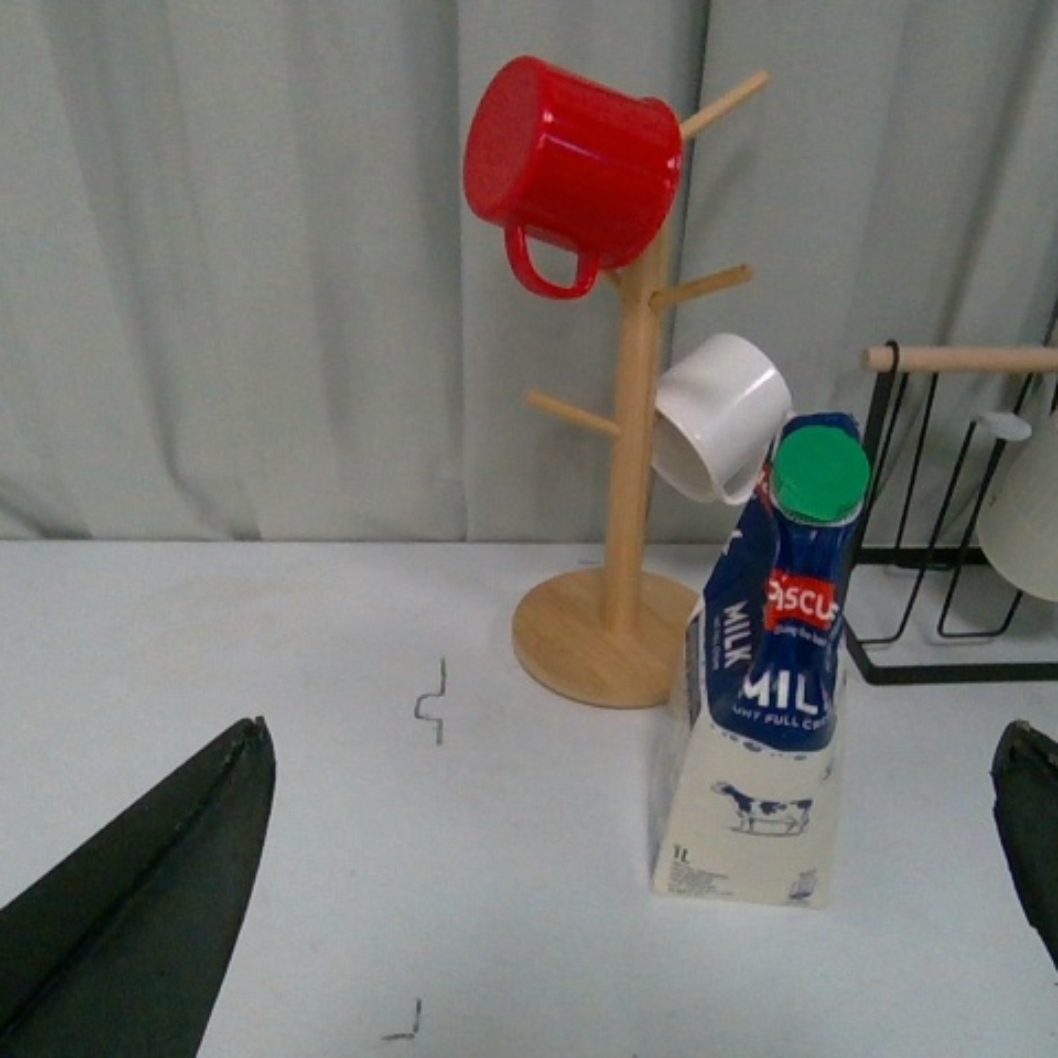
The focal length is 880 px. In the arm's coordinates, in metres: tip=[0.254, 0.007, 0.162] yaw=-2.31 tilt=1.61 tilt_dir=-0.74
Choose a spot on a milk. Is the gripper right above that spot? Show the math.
Milk: at (770, 664)
Spot straight below the gripper: below the image
Offset right in the image ≈ 0.074 m
Offset up in the image ≈ 0.158 m
Image right, in the arm's axes = (cos(yaw), sin(yaw)) = (cos(-2.31), sin(-2.31)) = (-0.674, -0.739)
Image up, in the arm's axes = (-sin(yaw), cos(yaw)) = (0.739, -0.674)
Move = offset right * image right + offset up * image up = 0.074 * (-0.674, -0.739) + 0.158 * (0.739, -0.674) = (0.067, -0.161) m
Goal = tip + move = (0.254, 0.007) + (0.067, -0.161) = (0.321, -0.154) m
Distance to move = sqrt(0.067^2 + (-0.161)^2) = 0.174 m
Lined up (within 0.02 m)? 0.174 >= 0.02, so no
